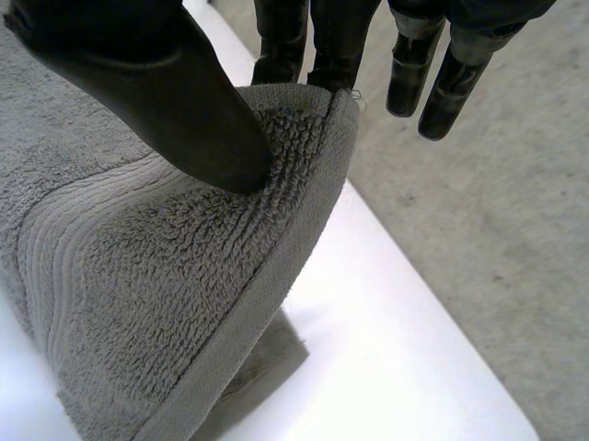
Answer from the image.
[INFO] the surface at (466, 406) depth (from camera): 51.6 cm.
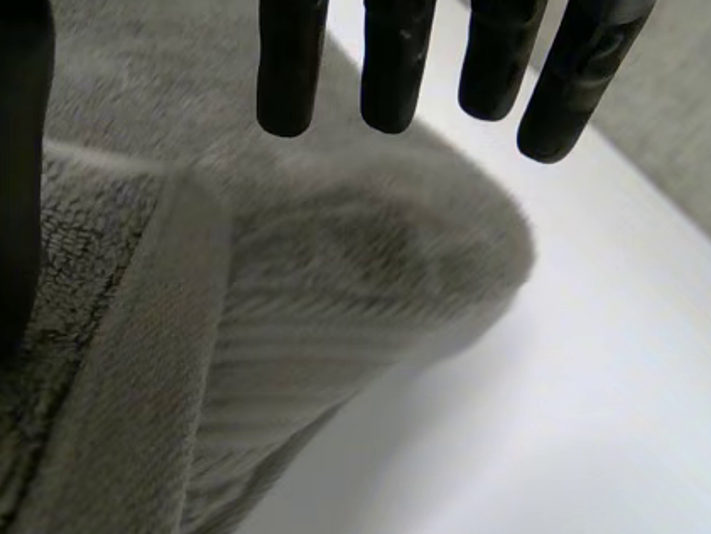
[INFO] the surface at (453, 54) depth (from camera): 50.3 cm.
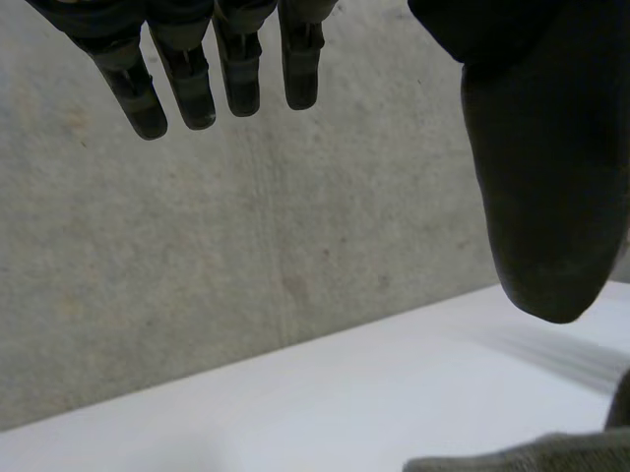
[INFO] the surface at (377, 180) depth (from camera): 72.8 cm.
